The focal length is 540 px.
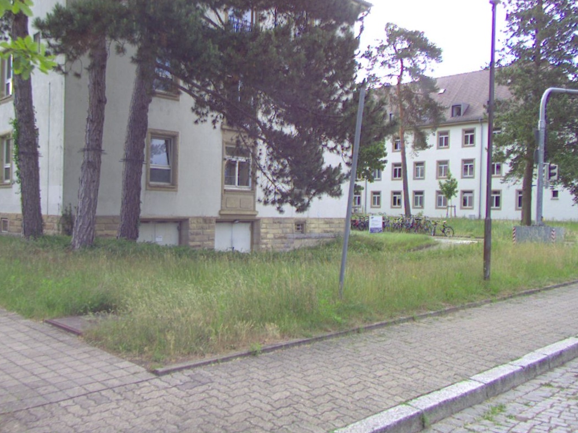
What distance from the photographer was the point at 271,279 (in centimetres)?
708

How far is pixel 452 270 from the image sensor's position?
1011 centimetres

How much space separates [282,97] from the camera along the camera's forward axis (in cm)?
1381

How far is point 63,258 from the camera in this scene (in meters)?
10.8

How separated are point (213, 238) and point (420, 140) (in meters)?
43.4

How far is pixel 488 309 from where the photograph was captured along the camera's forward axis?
851 centimetres

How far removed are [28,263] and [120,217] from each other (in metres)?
5.42

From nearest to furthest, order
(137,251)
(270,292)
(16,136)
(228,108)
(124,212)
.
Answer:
(270,292) < (137,251) < (16,136) < (124,212) < (228,108)

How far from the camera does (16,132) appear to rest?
522 inches

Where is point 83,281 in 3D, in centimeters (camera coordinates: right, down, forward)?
(-285, 88, 723)

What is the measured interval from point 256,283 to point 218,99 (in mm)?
12977

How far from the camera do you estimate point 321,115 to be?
14551 mm

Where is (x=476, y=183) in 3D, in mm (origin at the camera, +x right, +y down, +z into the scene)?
(20847, -3591, 67392)

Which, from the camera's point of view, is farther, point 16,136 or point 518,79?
point 518,79

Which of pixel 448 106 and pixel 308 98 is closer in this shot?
pixel 308 98

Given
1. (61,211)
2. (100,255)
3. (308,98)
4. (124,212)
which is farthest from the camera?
(61,211)

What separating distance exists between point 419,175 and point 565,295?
62.7 m

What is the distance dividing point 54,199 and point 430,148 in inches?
2327

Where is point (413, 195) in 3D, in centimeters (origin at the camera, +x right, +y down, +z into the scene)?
(1510, -247, 7226)

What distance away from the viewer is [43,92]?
717 inches

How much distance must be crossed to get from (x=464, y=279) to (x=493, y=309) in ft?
4.70

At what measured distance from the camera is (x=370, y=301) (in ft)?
25.3

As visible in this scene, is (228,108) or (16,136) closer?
(16,136)
